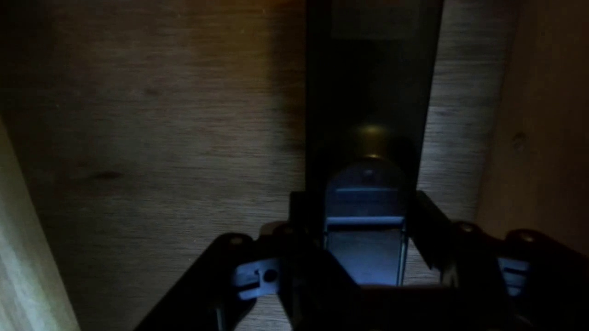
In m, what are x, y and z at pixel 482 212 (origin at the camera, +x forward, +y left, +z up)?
(0.192, -0.105, -0.025)

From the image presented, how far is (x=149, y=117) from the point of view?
18.7 centimetres

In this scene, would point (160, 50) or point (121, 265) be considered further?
point (121, 265)

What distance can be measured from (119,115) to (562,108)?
207 mm

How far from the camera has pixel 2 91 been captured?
18.5cm

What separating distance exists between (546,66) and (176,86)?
0.170 metres

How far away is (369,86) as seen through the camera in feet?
0.454

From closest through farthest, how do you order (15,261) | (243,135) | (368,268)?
1. (15,261)
2. (368,268)
3. (243,135)

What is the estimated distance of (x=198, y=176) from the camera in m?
0.200

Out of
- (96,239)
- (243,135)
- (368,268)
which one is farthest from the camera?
(96,239)

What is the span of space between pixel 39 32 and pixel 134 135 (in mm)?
67

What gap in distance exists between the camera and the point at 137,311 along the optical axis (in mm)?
245

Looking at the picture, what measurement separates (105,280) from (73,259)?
1.00 inches

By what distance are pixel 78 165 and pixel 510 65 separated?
24.1 cm

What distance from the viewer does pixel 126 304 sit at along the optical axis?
9.58 inches

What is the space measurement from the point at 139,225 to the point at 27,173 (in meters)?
0.072

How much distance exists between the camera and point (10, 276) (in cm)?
10.0

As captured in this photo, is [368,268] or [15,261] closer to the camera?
[15,261]

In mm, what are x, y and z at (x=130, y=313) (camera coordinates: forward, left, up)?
(247, 121, -107)

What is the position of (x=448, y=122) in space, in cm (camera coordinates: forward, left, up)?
(17.9, -8.0, 2.4)

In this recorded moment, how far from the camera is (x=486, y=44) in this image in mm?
163

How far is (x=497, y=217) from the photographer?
0.175m

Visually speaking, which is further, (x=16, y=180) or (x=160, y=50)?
(x=160, y=50)
